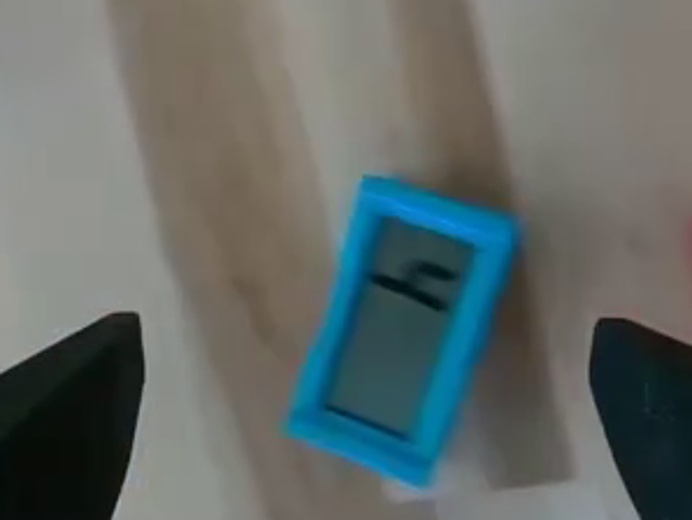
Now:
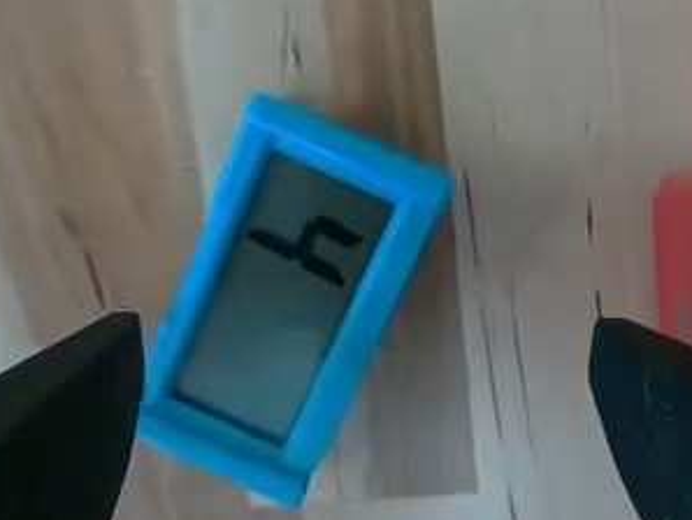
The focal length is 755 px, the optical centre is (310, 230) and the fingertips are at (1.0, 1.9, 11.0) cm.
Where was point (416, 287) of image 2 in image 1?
[501, 310]
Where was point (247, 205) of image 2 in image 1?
[367, 257]
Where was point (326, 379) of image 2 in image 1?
[437, 386]
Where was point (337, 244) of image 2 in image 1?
[436, 280]
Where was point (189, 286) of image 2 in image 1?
[330, 322]
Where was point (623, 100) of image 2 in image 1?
[655, 148]
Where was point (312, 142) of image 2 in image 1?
[409, 206]
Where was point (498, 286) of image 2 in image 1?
[569, 307]
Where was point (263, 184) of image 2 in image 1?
[377, 241]
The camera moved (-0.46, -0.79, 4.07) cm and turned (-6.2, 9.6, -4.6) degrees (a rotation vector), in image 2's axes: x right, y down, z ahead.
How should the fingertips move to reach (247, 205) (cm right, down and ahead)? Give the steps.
Same point in image 1: (367, 257)
Lens distortion: small
Without the rotation = (367, 257) rotated by (6.2, -9.6, 4.6) degrees = (241, 174)
Shift in y = 174 - 205 = -31 px
Pixels from centre = 174 - 230 = -56 px
Depth = (focal length * move down - pixels from centre * move ahead) / shift = (755 * (-0.79) - (-56) * 4.07) / (-31) = (-596.45 - (-227.92)) / (-31) = -368.53 / (-31) = 11.9 cm
Right of the camera = (x - centre x) * depth / focal length = (247 - 310) * 11.9 / 755 = -1.0 cm
Down from the camera = (y - centre y) * depth / focal length = (205 - 230) * 11.9 / 755 = -0.4 cm
Offset = (right, down, depth) - fingertips = (-1.0, -0.4, 11.9) - (1.0, 1.9, 11.0) = (-2.0, -2.3, 0.9) cm
Would the fingertips close on that exact spot? no
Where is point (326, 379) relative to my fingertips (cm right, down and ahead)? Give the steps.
Same point in image 1: (437, 386)
Lens distortion: small
Without the rotation = (437, 386) rotated by (6.2, -9.6, 4.6) degrees = (299, 305)
Shift in y = 305 - 379 = -74 px
Pixels from centre = 305 - 230 = 75 px
Depth = (focal length * move down - pixels from centre * move ahead) / shift = (755 * (-0.79) - 75 * 4.07) / (-74) = (-596.45 - 305.25) / (-74) = -901.7 / (-74) = 12.2 cm
Right of the camera = (x - centre x) * depth / focal length = (326 - 310) * 12.2 / 755 = 0.3 cm
Down from the camera = (y - centre y) * depth / focal length = (379 - 230) * 12.2 / 755 = 2.4 cm
Offset = (right, down, depth) - fingertips = (0.3, 2.4, 12.2) - (1.0, 1.9, 11.0) = (-0.7, 0.5, 1.2) cm
Would the fingertips close on that exact spot? maybe
